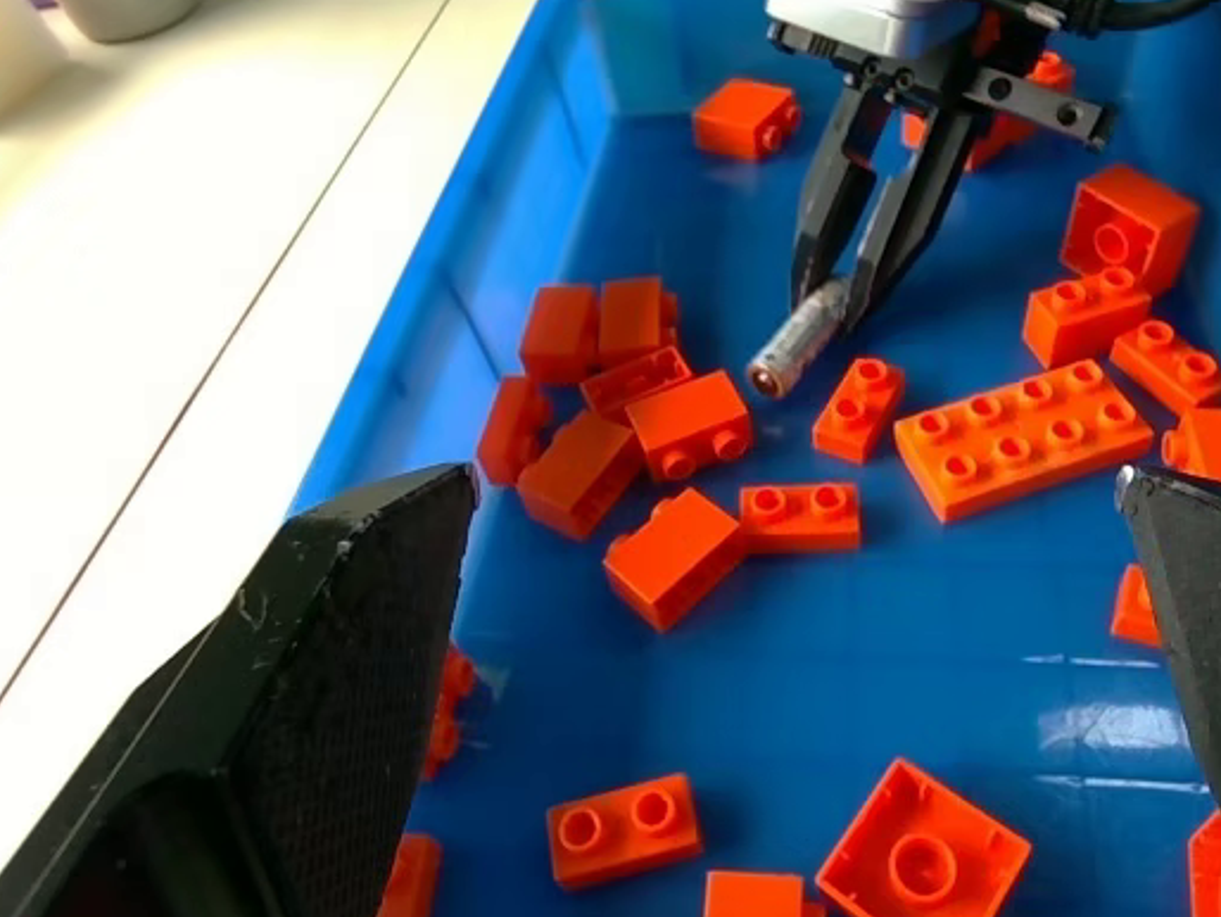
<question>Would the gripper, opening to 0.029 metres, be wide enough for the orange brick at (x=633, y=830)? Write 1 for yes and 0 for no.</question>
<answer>1</answer>
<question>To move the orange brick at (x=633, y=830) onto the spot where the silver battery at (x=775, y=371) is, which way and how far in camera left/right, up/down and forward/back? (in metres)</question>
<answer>right by 0.033 metres, then up by 0.096 metres, then forward by 0.068 metres</answer>
